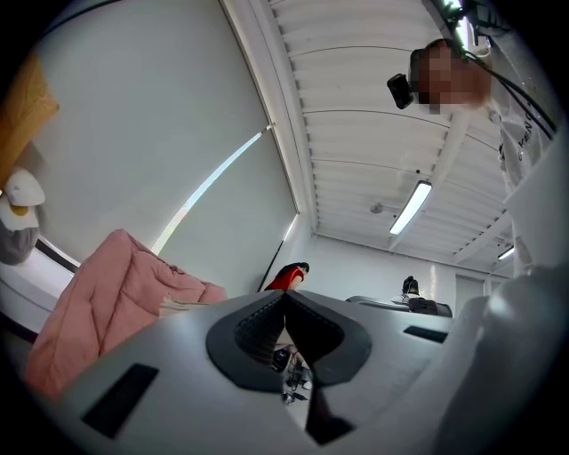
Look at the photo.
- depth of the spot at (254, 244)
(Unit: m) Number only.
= 1.70
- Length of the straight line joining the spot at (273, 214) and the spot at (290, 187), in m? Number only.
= 0.63
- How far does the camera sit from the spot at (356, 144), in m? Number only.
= 1.48
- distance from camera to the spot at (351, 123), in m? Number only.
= 1.29
